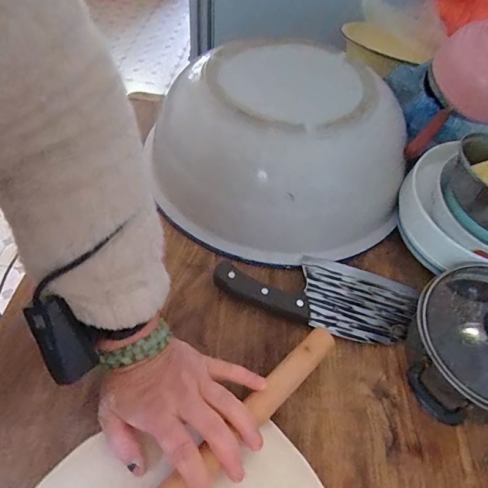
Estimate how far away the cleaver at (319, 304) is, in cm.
43.7
